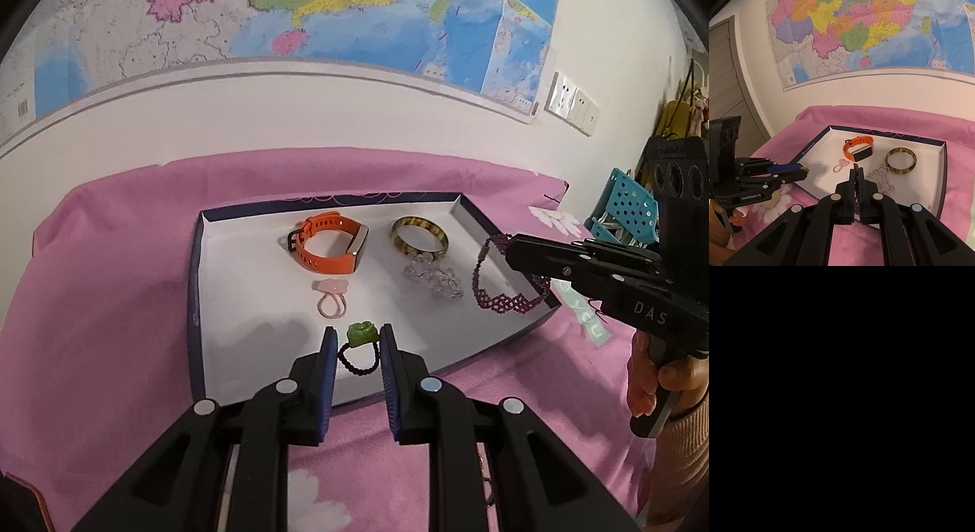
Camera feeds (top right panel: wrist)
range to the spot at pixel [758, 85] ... 88.6 centimetres
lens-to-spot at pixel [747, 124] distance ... 104.2 centimetres
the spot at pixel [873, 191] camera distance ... 8.0 centimetres
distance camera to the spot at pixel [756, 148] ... 114.4 centimetres
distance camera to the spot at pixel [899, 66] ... 24.6 centimetres
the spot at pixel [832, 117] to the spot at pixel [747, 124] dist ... 112.2 centimetres
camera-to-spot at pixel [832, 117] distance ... 45.7 centimetres
